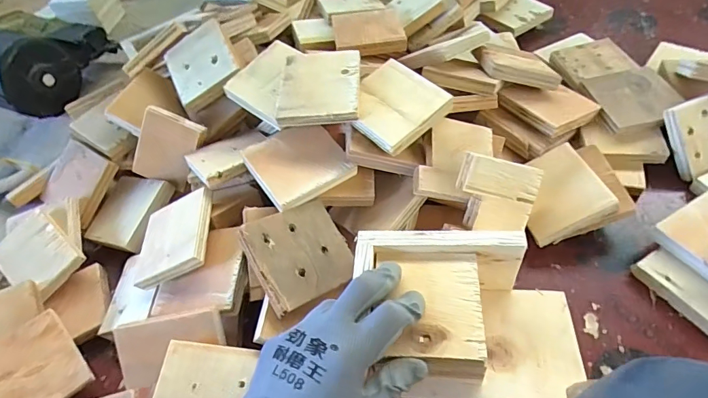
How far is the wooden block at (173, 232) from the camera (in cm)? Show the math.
Endpoints: (210, 191), (134, 285)
Physical size ≈ 12.5 cm
Size in pixels = √((210 - 134)² + (285 - 191)²) = 121 px
Focal length ≈ 420 px
Distance = focal length × physical size / size in pixels = 420 × 12.5 / 121 = 43.4 cm
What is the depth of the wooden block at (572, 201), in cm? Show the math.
Endpoints: (528, 229), (606, 186)
Physical size ≈ 9.5 cm
Size in pixels = √((606 - 528)² + (229 - 186)²) = 89 px
Distance = focal length × physical size / size in pixels = 420 × 9.5 / 89 = 44.8 cm
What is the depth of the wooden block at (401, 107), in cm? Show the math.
Endpoints: (362, 79), (427, 130)
Physical size ≈ 8.7 cm
Size in pixels = √((427 - 362)² + (130 - 79)²) = 83 px
Distance = focal length × physical size / size in pixels = 420 × 8.7 / 83 = 44.0 cm
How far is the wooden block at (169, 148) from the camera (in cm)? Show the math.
Endpoints: (176, 114), (149, 178)
Physical size ≈ 8.5 cm
Size in pixels = √((176 - 149)² + (178 - 114)²) = 69 px
Distance = focal length × physical size / size in pixels = 420 × 8.5 / 69 = 51.7 cm
